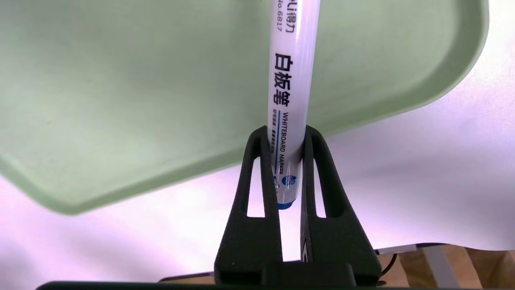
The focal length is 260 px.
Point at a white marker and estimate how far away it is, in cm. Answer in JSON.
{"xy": [294, 12], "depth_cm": 8.8}
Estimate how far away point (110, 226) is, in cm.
29.8
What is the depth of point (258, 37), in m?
0.149
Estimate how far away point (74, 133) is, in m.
0.219
